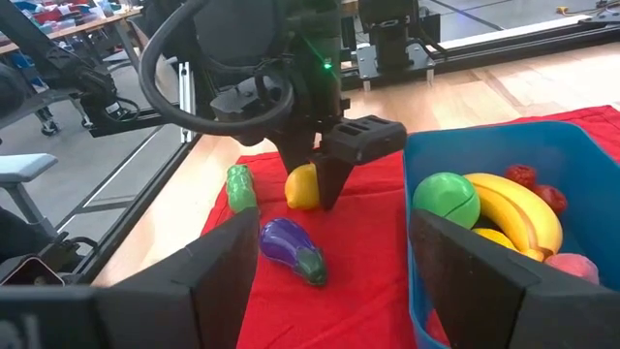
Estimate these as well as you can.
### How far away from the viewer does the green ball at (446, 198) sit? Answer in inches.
9.0 in.

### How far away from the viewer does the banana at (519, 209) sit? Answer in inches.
8.7 in.

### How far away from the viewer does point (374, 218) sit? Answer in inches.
11.4 in.

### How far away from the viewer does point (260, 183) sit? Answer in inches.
14.9 in.

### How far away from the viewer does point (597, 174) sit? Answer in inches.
7.9 in.

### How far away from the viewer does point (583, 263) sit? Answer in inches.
7.2 in.

